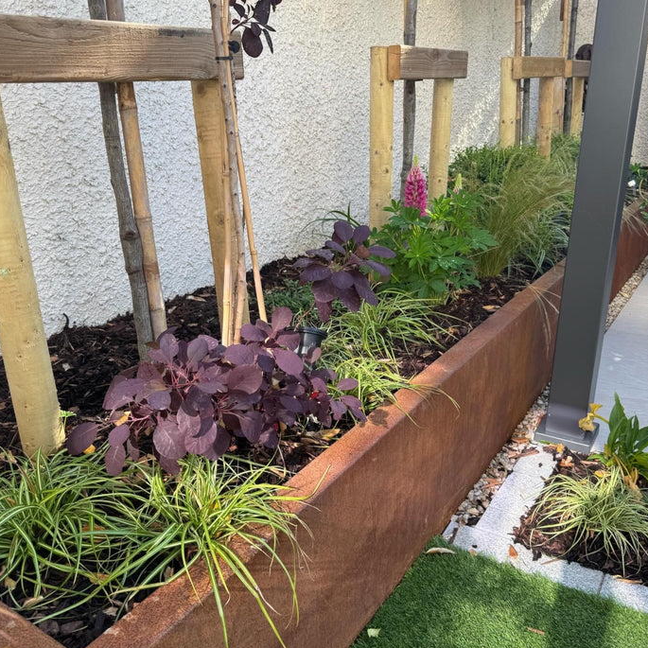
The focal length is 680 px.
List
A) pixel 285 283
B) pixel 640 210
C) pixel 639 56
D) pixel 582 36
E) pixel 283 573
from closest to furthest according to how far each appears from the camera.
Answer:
pixel 283 573
pixel 639 56
pixel 285 283
pixel 640 210
pixel 582 36

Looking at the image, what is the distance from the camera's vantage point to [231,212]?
1887mm

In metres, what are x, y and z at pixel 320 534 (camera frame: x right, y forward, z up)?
(-0.01, 1.68, -0.52)

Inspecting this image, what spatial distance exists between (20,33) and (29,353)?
2.41ft

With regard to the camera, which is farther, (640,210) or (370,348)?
(640,210)

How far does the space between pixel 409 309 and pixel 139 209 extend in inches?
54.8

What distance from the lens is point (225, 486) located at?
1.70m

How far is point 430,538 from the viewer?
7.95 feet

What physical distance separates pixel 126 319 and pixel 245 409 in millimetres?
1580

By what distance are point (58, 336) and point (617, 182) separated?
7.36ft

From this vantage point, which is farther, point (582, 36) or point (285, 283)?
point (582, 36)

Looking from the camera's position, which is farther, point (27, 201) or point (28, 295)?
point (27, 201)

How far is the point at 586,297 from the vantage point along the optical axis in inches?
106

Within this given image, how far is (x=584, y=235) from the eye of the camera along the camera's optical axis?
8.57ft

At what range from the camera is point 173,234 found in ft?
11.0

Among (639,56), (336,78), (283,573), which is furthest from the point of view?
(336,78)

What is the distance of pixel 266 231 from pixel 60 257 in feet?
4.85

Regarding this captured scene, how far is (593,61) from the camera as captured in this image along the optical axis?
2.42 m

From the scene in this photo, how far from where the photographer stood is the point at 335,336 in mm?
2643

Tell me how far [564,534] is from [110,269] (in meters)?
2.12

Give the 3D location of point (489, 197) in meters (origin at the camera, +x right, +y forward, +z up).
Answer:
(0.86, 3.53, 0.66)

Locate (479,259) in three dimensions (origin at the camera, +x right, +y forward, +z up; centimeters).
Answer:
(83, 361, 34)

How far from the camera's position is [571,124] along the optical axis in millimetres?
7158
